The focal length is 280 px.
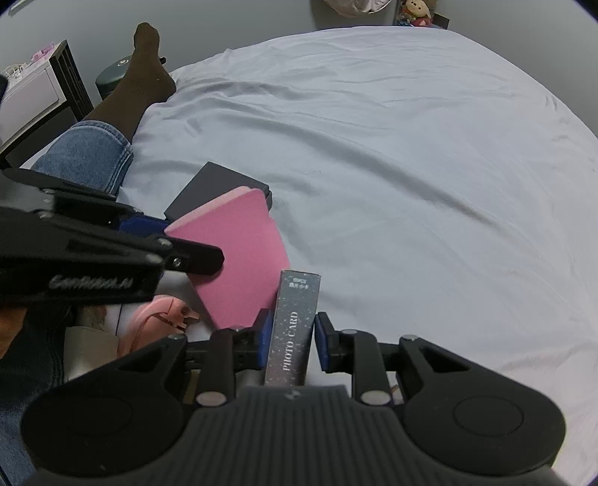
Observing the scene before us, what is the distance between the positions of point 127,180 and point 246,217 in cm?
19.6

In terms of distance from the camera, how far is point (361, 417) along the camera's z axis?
0.164 ft

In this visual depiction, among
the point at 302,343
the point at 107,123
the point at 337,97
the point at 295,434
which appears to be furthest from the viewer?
the point at 337,97

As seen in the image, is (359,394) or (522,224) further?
(522,224)

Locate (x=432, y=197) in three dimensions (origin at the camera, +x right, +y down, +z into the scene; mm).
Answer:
(134, -56, 248)

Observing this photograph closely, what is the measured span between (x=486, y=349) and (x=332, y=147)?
23.9cm

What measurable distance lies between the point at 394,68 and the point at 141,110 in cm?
41.7

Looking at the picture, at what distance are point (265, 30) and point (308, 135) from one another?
1.141m

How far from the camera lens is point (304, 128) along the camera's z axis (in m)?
0.280

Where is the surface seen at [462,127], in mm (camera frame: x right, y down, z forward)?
(232, -176, 309)

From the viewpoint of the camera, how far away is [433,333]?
18.9 centimetres

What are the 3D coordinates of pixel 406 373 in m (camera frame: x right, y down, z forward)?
(0.034, 0.037, 0.076)

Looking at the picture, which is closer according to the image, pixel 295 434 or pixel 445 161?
pixel 295 434

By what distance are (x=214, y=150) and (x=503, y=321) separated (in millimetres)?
327

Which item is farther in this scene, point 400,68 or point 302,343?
point 400,68

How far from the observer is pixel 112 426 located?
4.1cm

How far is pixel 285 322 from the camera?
0.432 feet

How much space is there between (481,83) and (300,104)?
42.1 centimetres

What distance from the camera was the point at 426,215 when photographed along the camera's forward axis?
238 mm

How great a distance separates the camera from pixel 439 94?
351mm

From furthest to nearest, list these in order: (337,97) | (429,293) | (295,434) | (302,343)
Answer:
(337,97)
(429,293)
(302,343)
(295,434)

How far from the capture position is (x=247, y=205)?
17.4 cm

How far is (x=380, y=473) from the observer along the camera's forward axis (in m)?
0.035
